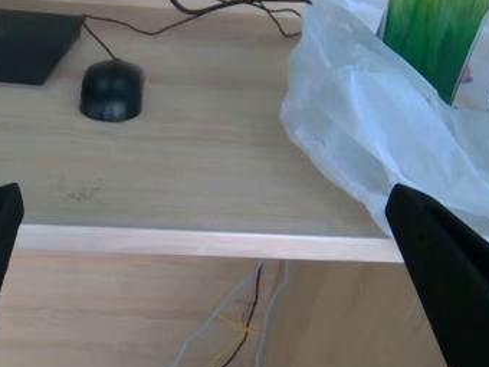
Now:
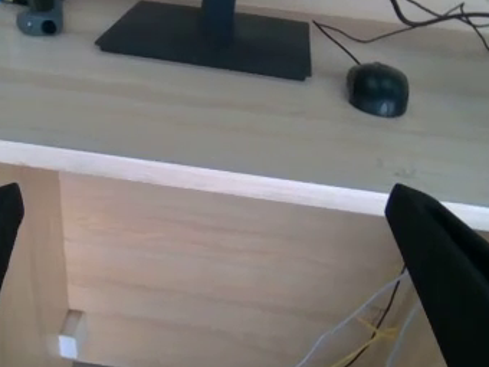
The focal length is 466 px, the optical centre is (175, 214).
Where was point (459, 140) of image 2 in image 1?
[184, 143]
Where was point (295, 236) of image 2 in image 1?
hidden
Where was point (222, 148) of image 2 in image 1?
out of view
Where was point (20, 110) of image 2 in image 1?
out of view
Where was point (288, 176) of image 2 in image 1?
out of view
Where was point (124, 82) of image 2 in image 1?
out of view
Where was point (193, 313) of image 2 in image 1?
[63, 326]
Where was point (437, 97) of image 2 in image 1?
[195, 92]
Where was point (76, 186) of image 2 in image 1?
out of view
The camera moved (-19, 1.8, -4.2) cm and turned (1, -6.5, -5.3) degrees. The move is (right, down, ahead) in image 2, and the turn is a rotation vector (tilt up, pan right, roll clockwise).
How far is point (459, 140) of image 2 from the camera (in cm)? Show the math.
Match in image 1: (184, 143)
Lens distortion: small
Corrected for the turn = (184, 143) rotated by (-1, 6.5, 5.3) degrees = (243, 154)
Disparity in x = 243 − 459 = -216 px
Pixels from centre = 243 − 175 = 68 px
Depth = (focal length × move right − pixels from centre × move ahead) ÷ disparity = (466 × (-19) − 68 × (-4.2)) ÷ (-216) = (-8854 − (-285.6)) ÷ (-216) = -8568.4 ÷ (-216) = 39.7 cm
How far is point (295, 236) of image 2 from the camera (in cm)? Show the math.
Match in image 1: hidden, so can't triangulate
Estimated depth ≈ 90.1 cm
